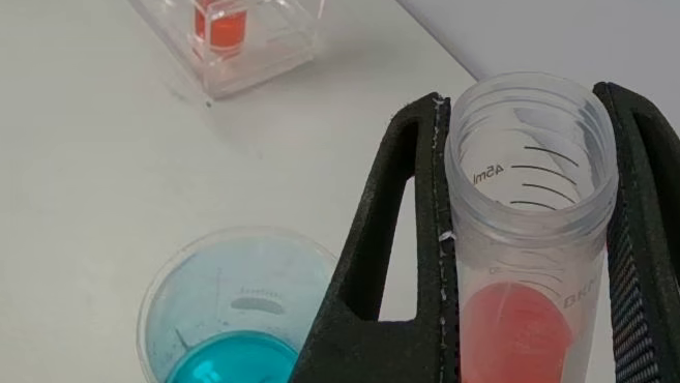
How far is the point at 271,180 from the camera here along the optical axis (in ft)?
1.359

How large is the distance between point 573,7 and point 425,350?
14.71 inches

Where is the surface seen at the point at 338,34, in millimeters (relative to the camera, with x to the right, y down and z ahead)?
(0, -114, 493)

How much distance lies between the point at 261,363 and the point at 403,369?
283 millimetres

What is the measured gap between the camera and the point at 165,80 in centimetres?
44.2

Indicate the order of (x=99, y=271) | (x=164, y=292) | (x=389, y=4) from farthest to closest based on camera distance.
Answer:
(x=389, y=4), (x=99, y=271), (x=164, y=292)

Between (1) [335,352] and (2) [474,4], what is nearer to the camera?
(1) [335,352]

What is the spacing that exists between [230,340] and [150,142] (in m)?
0.131

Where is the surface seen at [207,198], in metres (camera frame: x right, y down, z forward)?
(-0.072, 0.003, 0.401)

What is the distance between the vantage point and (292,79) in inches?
18.17

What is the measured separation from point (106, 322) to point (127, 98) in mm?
141

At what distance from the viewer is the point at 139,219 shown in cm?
38.7

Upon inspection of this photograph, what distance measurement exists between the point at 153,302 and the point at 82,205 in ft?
0.495

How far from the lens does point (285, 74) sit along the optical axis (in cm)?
46.3

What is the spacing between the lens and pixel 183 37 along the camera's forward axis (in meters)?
0.457

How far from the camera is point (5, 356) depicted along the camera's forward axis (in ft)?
1.119

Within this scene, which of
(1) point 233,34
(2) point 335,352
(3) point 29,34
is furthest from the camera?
(3) point 29,34

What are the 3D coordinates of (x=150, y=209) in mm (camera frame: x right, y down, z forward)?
(-100, 9, 392)

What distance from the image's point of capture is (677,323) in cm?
7.6

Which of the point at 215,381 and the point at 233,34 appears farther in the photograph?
the point at 233,34

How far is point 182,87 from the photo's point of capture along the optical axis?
1.450ft

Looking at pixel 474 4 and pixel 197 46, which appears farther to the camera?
pixel 474 4

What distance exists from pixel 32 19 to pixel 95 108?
8.2 centimetres
